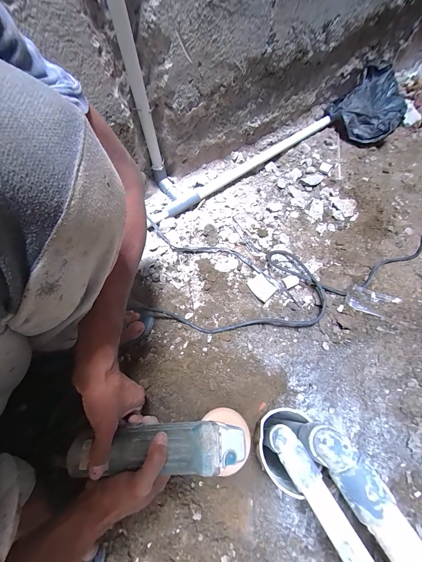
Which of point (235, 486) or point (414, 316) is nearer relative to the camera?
point (235, 486)

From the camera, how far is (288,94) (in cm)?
71.5

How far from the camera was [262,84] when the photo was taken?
61.9 centimetres

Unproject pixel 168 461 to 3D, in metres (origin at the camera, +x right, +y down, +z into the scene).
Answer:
(-0.059, 0.249, 0.323)

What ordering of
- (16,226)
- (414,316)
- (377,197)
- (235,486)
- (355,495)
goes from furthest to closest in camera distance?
(377,197) → (414,316) → (235,486) → (355,495) → (16,226)

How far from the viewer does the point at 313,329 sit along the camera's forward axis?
1.650 ft

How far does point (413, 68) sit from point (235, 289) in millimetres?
1374

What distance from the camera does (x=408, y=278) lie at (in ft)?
1.836

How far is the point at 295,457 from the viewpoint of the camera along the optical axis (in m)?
0.340

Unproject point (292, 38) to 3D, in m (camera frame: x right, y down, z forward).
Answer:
(0.202, -0.600, 0.577)

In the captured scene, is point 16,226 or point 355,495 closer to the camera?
point 16,226

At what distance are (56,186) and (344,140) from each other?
98.5 centimetres

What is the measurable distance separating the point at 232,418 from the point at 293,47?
0.865 meters

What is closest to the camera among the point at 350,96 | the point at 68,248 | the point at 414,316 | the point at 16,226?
the point at 16,226

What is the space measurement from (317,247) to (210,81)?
0.458 metres

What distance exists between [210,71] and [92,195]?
538 mm

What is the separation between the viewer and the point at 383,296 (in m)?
0.525

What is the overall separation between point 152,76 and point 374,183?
0.671 m

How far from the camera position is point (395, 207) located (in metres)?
0.670

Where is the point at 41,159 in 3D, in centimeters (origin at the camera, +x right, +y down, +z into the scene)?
(-8.2, -5.9, 11.2)

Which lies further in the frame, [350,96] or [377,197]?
[350,96]

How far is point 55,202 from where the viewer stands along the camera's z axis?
0.124 m

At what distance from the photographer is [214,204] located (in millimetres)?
660
